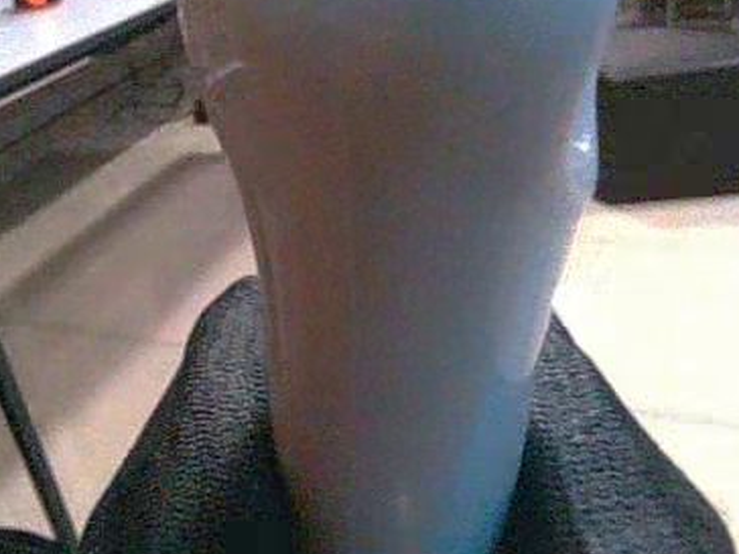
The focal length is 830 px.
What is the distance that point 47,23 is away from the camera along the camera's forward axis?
1.092 meters

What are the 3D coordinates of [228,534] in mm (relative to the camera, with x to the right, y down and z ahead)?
(-10, 19, 60)

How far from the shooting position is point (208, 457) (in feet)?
0.207

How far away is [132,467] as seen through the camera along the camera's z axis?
0.065m

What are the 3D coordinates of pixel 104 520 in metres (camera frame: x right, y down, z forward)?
(-0.020, 0.018, 0.061)

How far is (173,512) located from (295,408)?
0.038 feet

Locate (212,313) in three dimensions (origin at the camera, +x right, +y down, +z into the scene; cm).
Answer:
(-1.5, 0.4, 7.8)

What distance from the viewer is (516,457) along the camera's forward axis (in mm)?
64

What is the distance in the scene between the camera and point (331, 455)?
6.0 centimetres

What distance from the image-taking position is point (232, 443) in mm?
65

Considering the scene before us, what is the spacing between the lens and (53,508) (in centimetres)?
104.4

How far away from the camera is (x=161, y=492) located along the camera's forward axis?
0.061 metres

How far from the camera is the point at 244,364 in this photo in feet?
0.231
